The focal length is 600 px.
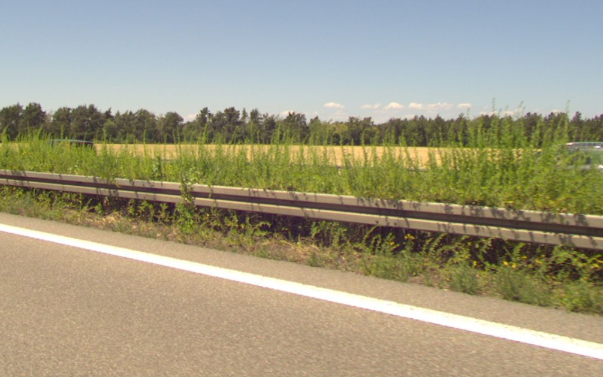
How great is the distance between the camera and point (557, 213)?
585 centimetres

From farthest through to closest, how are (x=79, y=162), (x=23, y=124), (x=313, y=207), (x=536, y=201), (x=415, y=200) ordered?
1. (x=23, y=124)
2. (x=79, y=162)
3. (x=313, y=207)
4. (x=415, y=200)
5. (x=536, y=201)

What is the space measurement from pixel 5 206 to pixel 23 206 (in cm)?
56

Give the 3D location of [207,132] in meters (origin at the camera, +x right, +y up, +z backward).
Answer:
(-1.63, 0.94, -10.17)

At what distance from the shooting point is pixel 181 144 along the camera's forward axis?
382 inches

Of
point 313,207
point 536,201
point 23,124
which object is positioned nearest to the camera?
point 536,201

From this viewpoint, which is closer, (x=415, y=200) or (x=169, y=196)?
(x=415, y=200)

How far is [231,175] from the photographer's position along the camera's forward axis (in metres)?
8.32

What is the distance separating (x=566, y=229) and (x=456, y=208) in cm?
99

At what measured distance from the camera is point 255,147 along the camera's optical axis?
339 inches

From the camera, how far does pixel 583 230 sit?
570 centimetres

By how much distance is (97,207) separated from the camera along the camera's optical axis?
11.4m

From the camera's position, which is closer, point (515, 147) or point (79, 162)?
point (515, 147)

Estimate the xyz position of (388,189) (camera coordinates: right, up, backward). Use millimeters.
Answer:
(961, 0, -6898)

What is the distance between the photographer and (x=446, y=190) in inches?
260

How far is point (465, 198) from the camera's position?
6.31 metres

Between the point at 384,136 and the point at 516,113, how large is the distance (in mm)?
1532

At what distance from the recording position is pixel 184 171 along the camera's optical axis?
907cm

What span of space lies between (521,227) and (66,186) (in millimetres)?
7563

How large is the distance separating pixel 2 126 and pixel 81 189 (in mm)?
6867

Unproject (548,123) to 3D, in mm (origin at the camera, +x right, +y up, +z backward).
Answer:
(2488, 655, -6362)

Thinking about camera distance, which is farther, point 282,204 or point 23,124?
point 23,124

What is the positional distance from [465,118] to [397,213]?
4.81 feet
